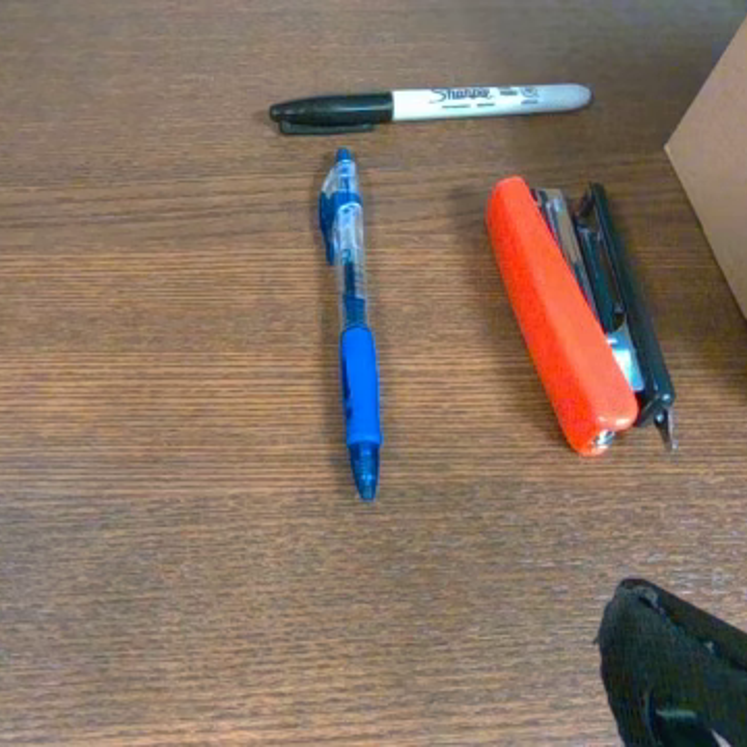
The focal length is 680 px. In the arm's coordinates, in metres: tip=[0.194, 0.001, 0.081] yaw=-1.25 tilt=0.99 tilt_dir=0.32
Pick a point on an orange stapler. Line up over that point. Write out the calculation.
Orange stapler: at (563, 262)
Going straight down, the gripper lands at: (279, 687)
Gap right in the picture ≈ 0.094 m
Gap up in the picture ≈ 0.128 m
Picture right, in the arm's axes = (cos(yaw), sin(yaw)) = (cos(-1.25), sin(-1.25)) = (0.315, -0.949)
Picture up, in the arm's axes = (-sin(yaw), cos(yaw)) = (0.949, 0.315)
Move = gap right × picture right + gap up × picture up = 0.094 × (0.315, -0.949) + 0.128 × (0.949, 0.315) = (0.151, -0.049) m
Goal = tip + move = (0.194, 0.001) + (0.151, -0.049) = (0.345, -0.048) m
Length of the move = √(0.151² + (-0.049)²) = 0.159 m
Already lined up (within 0.02 m)? 0.159 ≥ 0.02, so no
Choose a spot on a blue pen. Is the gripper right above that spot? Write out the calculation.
Blue pen: at (343, 204)
Going straight down, the gripper lands at: (279, 687)
Gap right in the picture ≈ 0.023 m
Gap up in the picture ≈ 0.164 m
Picture right, in the arm's axes = (cos(yaw), sin(yaw)) = (cos(-1.25), sin(-1.25)) = (0.315, -0.949)
Picture up, in the arm's axes = (-sin(yaw), cos(yaw)) = (0.949, 0.315)
Move = gap right × picture right + gap up × picture up = 0.023 × (0.315, -0.949) + 0.164 × (0.949, 0.315) = (0.163, 0.030) m
Goal = tip + move = (0.194, 0.001) + (0.163, 0.030) = (0.357, 0.031) m
Length of the move = √(0.163² + 0.030²) = 0.166 m
Lined up (within 0.02 m)? 0.166 ≥ 0.02, so no
